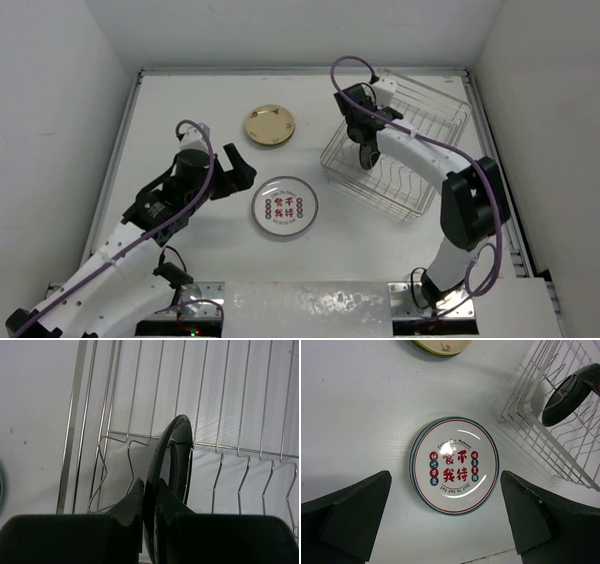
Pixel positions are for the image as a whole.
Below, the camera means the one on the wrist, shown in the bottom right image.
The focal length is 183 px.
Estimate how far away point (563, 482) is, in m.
0.495
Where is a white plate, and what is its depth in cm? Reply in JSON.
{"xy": [455, 465], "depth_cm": 33.3}
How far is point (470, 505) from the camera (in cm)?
33.6
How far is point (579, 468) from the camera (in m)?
0.350
